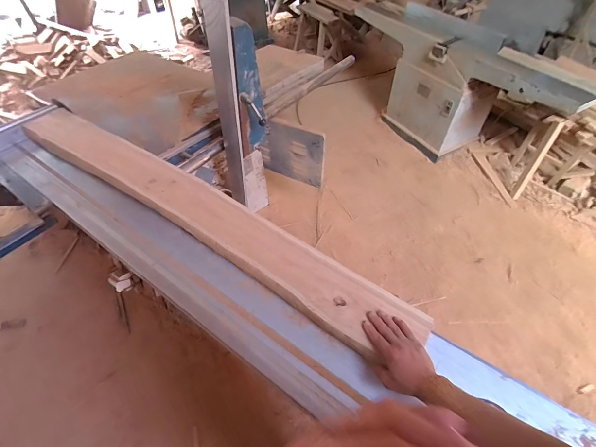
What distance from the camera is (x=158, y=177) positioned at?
1027 millimetres

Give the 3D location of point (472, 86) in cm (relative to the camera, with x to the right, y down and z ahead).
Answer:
(104.9, -82.3, 178.7)

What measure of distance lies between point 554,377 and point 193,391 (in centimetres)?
161.0

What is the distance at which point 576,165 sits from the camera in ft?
5.634

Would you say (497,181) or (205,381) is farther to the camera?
(497,181)

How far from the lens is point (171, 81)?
155.4 centimetres

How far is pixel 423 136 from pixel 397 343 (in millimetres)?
2069

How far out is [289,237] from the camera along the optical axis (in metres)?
0.831

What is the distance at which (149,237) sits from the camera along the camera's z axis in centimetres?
91.4

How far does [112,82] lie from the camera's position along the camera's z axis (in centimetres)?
158.9

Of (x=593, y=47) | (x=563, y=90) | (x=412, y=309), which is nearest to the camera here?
(x=412, y=309)

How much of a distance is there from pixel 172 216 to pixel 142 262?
0.156 meters

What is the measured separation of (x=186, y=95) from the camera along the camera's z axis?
1497 mm

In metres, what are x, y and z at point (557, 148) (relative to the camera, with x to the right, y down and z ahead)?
(1.472, -0.424, 1.663)

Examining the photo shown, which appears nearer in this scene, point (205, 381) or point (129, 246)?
point (129, 246)

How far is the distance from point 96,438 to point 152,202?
1.116 meters

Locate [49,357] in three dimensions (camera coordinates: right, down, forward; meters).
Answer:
(-1.268, 0.687, 1.543)

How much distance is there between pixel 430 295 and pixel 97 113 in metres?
1.817

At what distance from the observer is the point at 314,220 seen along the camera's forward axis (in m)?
2.062

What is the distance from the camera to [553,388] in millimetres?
1258

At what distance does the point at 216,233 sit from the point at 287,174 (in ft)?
3.484

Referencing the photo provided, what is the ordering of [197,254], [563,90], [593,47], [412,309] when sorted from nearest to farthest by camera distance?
1. [412,309]
2. [197,254]
3. [563,90]
4. [593,47]

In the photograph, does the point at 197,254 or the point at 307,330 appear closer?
the point at 307,330
